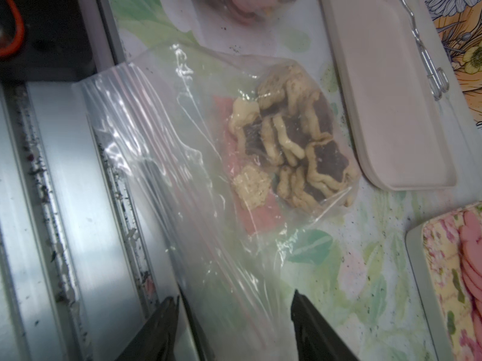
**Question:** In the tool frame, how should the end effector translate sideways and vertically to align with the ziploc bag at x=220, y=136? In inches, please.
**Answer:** left: 0.5, up: 2.2

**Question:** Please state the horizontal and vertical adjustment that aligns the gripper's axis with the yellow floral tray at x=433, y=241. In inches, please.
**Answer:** right: 9.2, down: 2.8

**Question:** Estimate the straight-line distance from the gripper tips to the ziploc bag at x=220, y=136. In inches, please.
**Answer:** 3.7

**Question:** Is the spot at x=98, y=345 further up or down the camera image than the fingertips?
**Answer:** down

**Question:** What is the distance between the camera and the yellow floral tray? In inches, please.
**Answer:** 9.4

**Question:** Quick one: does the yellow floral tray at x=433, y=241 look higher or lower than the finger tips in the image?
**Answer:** higher

